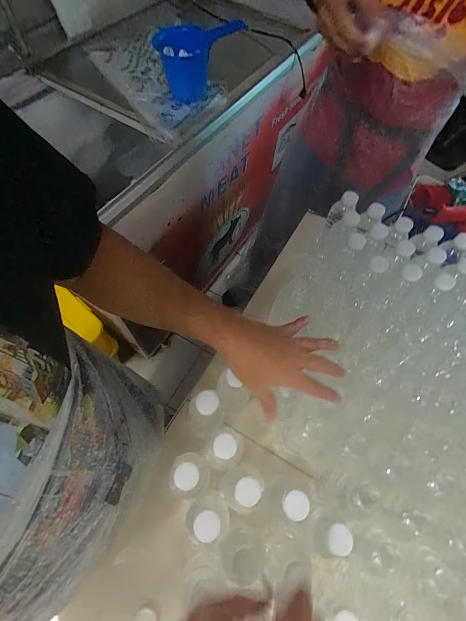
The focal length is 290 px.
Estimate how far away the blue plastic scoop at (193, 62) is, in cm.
88.8
